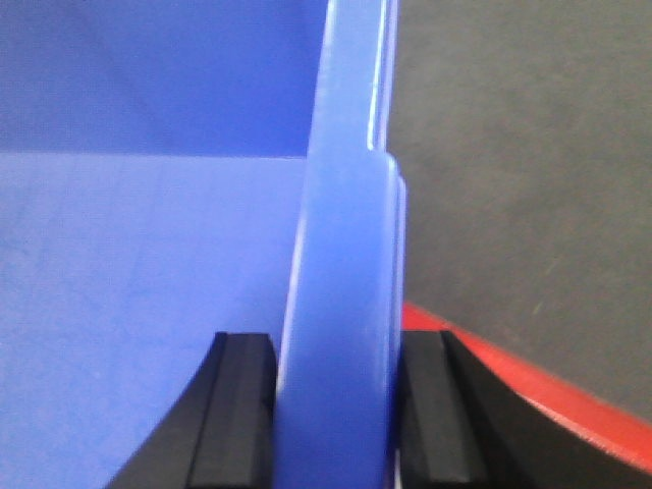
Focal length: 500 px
Estimate how far the spot at pixel (240,75) lies from the spot at pixel (376,159) in the physical scene. Measure in m. No need to be exact. Use a full sentence.
As the crow flies, the spot at pixel (376,159) to the spot at pixel (240,75) is 0.16 meters.
Please report the distance between the lens and the spot at pixel (242,156). Measure in m. No need to be exact. Use a full sentence.
The depth at the spot at pixel (242,156) is 0.32 meters.
Where along the depth axis is the spot at pixel (240,75), counting from the camera (m)? No need to be exact. Use a full sentence.
The estimated depth of the spot at pixel (240,75) from the camera is 0.25 meters.
What's the distance to the spot at pixel (128,110) from the camera position (m)? No need to be exact. Use a full sentence.
The spot at pixel (128,110) is at a depth of 0.28 meters.
Does the spot at pixel (376,159) sit beyond the 0.3 meters mark from the camera? Write 1 for yes and 0 for no.
0
camera to the spot at pixel (267,393) distance pls
Measure in m. No need to be exact. Use a full sentence.
The distance from the camera to the spot at pixel (267,393) is 0.09 meters.
Please report the distance between the lens and the spot at pixel (63,117). Measure in m. No need to be exact. Use a full sentence.
In this image, the depth of the spot at pixel (63,117) is roughly 0.29 meters.
